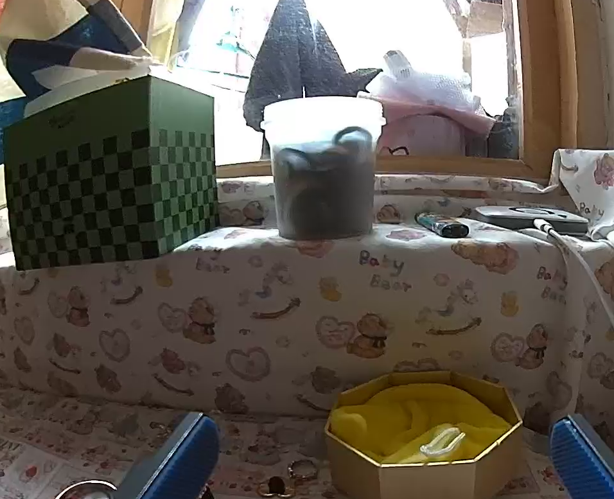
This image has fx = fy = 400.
(1) I'm trying to tell which is farther from the camera, the point at 98,70 or the point at 223,0.
Solution: the point at 223,0
(2) I'm trying to tell which is farther from the camera, the gold octagonal box located at 421,462 or the point at 214,218.
Solution: the point at 214,218
(3) Estimate how far from the lens the point at 600,65 is. (in mm) Don't use digits.
Solution: three hundred one millimetres
(4) For the log: distance between the gold octagonal box located at 421,462 and the point at 600,65? (in mm) Don't use digits.
Solution: four hundred twenty-two millimetres
(5) how far the point at 572,93 from the point at 180,188
(in mm) Don't use digits.
Solution: three hundred ninety-one millimetres
